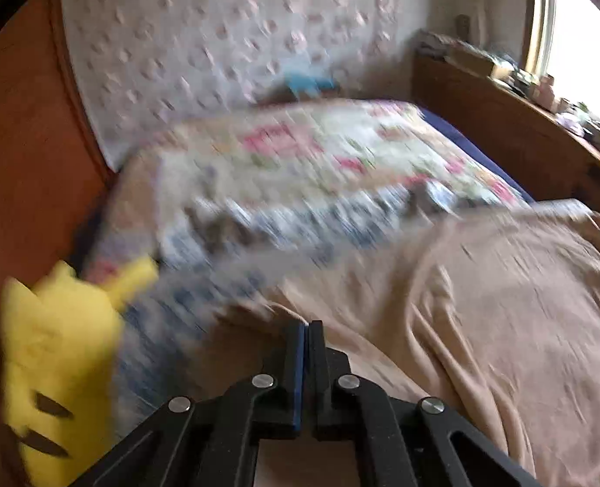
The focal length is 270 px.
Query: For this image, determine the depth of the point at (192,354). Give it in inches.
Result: 5.9
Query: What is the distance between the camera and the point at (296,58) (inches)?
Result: 57.7
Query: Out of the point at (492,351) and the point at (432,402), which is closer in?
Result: point at (432,402)
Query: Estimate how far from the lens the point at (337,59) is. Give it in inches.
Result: 59.4
